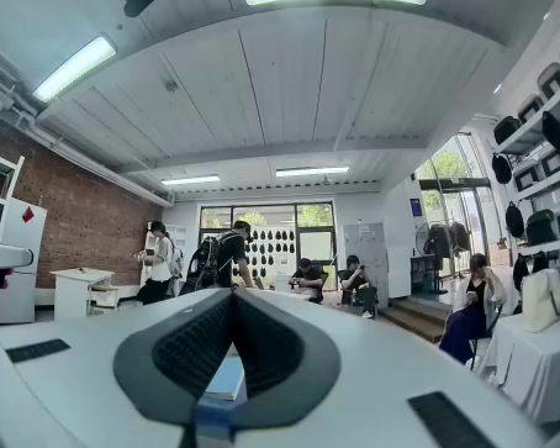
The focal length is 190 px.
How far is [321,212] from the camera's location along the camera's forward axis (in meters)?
4.93

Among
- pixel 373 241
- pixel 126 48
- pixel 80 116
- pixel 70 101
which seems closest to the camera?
pixel 126 48

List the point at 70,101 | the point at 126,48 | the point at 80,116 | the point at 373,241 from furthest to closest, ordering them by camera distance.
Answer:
the point at 373,241, the point at 80,116, the point at 70,101, the point at 126,48

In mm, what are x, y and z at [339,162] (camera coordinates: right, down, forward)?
(1190, -1155, 3512)

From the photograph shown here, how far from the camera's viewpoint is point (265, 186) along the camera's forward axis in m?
4.59

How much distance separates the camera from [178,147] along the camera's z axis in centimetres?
261.5

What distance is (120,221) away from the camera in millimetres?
3163

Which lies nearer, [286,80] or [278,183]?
[286,80]

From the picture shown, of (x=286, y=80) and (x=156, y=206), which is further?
(x=156, y=206)

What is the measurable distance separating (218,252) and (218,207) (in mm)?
3533

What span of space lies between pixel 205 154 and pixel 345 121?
223.3 centimetres

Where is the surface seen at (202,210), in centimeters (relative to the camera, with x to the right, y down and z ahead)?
(-218.0, -35.5, 498.1)

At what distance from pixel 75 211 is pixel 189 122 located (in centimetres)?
267.5

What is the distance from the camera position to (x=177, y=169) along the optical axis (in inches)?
132.98

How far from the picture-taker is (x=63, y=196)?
1775 millimetres

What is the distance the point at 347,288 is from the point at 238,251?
2.39m

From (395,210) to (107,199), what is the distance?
21.813 feet

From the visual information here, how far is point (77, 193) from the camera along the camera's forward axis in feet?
6.71

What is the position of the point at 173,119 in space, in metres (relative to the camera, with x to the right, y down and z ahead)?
(-1.391, -1.402, 1.961)

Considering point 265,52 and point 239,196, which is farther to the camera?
point 239,196

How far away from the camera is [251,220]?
489.4 centimetres

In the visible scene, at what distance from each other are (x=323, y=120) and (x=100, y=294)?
3.79 metres

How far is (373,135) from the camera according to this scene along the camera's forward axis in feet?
8.84
